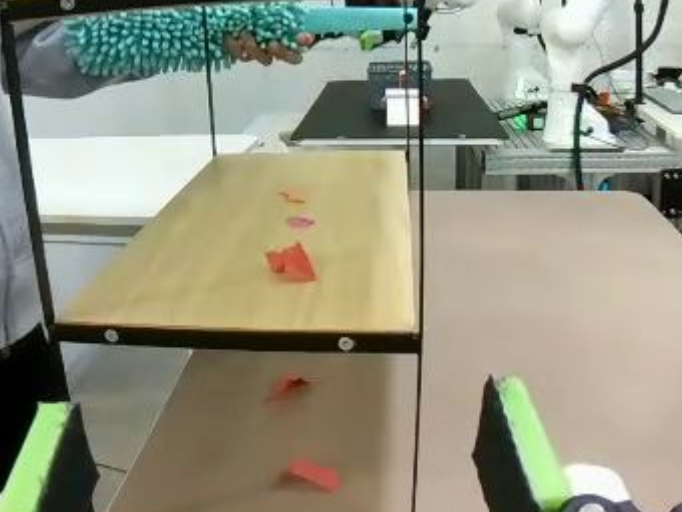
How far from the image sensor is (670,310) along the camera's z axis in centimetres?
73.5

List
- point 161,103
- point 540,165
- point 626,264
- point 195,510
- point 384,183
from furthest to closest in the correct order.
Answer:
point 161,103
point 540,165
point 626,264
point 384,183
point 195,510

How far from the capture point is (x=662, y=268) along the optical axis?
84.6 cm

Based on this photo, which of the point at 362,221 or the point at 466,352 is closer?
the point at 362,221

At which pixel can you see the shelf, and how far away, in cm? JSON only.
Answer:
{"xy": [227, 282], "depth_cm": 43.2}

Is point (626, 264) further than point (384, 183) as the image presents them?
Yes

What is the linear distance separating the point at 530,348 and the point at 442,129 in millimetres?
1481

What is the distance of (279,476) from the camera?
51.0 centimetres

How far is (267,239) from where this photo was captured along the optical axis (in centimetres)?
49.6

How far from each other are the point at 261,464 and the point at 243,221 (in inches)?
7.13

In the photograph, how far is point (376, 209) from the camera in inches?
21.83

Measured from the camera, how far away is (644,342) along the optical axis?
2.222 feet

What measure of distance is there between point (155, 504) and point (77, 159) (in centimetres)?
112.2

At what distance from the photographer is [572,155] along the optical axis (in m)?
1.96

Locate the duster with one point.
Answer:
(173, 37)

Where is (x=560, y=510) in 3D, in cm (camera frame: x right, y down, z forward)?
(3.5, 3.9, 10.5)

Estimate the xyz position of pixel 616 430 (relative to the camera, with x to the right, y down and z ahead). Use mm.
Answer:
(223, 141, 546)

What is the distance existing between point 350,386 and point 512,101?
218.4 centimetres

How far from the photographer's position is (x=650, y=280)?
2.655 feet
